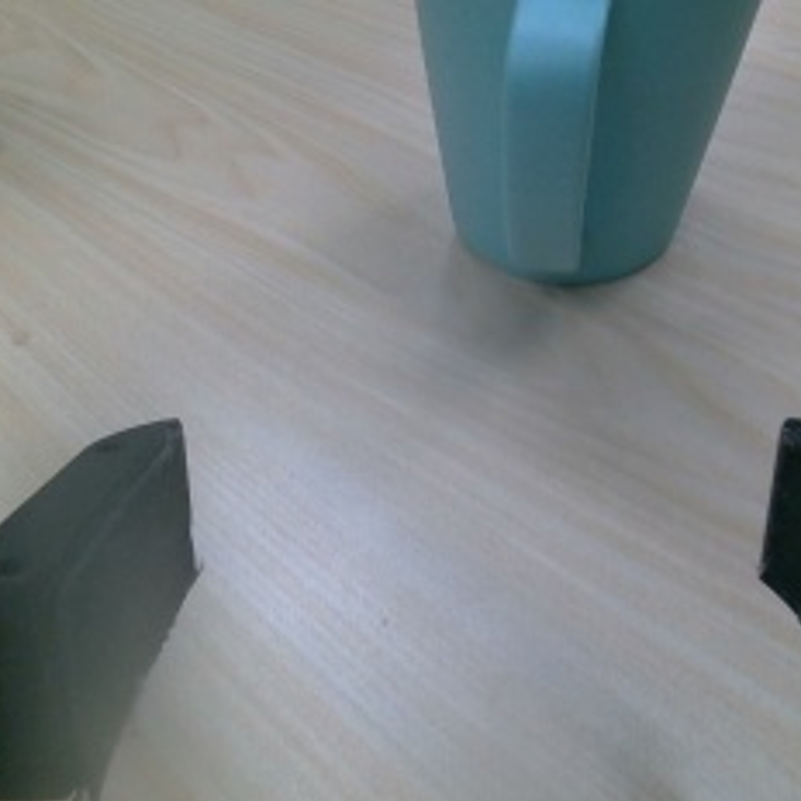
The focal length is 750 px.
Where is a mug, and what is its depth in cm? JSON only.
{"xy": [581, 84], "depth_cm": 13.4}
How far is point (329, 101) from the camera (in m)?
0.29
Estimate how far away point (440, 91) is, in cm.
18.9
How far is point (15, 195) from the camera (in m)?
0.27
